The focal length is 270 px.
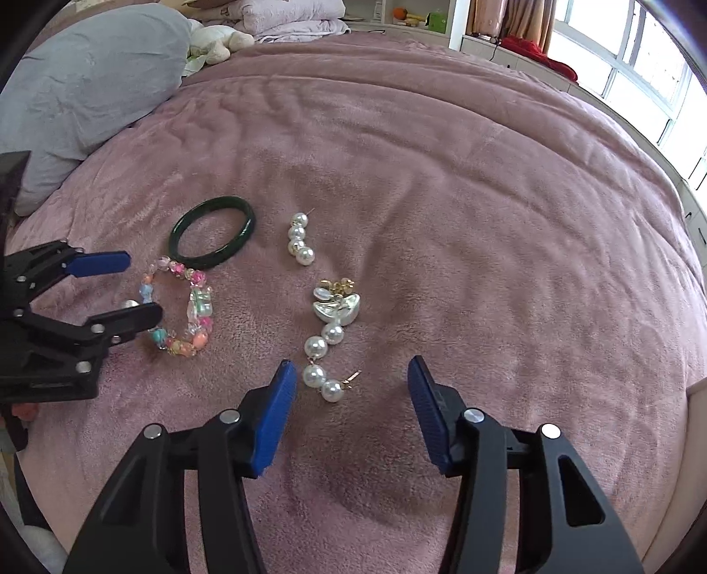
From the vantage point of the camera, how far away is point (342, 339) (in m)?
0.143

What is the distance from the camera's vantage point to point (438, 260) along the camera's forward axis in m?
0.166

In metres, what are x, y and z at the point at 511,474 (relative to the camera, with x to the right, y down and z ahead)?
(0.083, 0.096, 0.102)

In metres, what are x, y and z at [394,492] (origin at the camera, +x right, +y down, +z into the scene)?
(0.019, 0.094, 0.103)

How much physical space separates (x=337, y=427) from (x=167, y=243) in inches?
7.37

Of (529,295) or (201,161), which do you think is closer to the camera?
(529,295)

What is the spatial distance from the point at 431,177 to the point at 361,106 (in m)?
0.184

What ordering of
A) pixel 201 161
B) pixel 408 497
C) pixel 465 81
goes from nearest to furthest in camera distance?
pixel 408 497 → pixel 201 161 → pixel 465 81

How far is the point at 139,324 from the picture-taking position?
4.91 inches

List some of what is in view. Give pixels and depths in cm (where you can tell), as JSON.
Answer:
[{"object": "stuffed toy", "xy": [217, 39]}, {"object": "colourful bead bracelet", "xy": [181, 316]}, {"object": "dark green bangle", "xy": [212, 232]}, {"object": "grey pillow", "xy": [89, 88]}, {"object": "short pearl earring", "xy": [300, 240], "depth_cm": 17.3}, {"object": "silver charm", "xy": [337, 310], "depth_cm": 14.6}]

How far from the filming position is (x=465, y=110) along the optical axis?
312 millimetres

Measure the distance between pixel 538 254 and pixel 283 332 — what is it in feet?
0.627

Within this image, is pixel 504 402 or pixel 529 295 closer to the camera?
pixel 504 402

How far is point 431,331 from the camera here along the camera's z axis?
14.2cm

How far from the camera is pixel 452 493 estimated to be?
10.1 cm

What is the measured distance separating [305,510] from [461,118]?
430 millimetres

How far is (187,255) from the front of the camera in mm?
174

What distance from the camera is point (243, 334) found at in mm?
143
